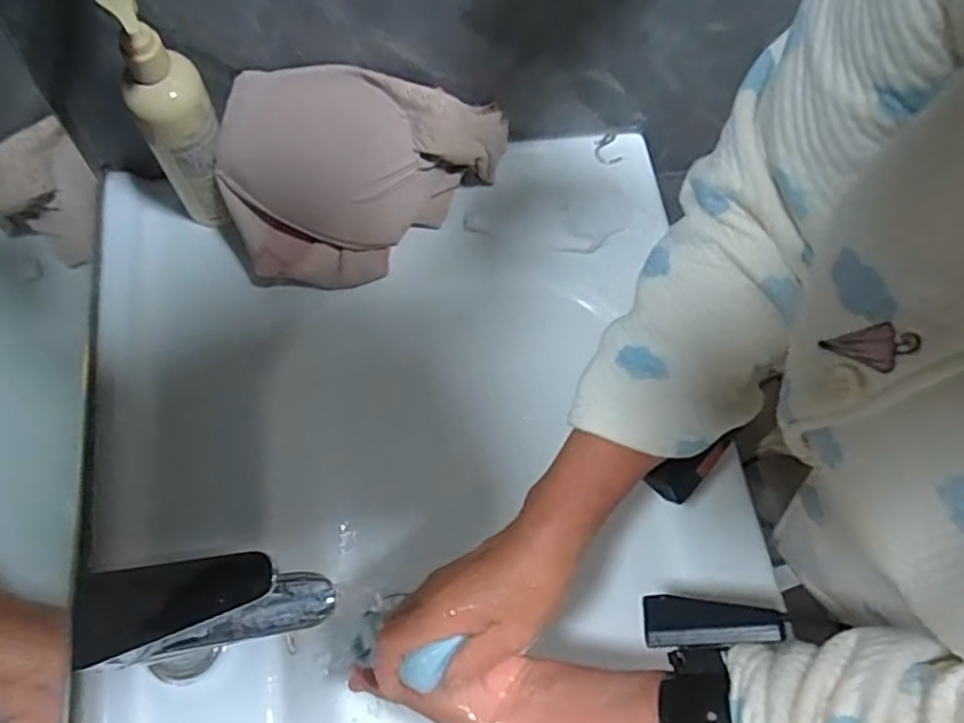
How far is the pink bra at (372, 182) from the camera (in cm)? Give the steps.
Opposite edges: (216, 148), (506, 148)
True size ≈ 23.0 cm
Size in pixels = 506 − 216 = 290 px
Focal length ≈ 650 px
Depth = focal length × true size ÷ size in pixels = 650 × 23.0 ÷ 290 = 51.6 cm
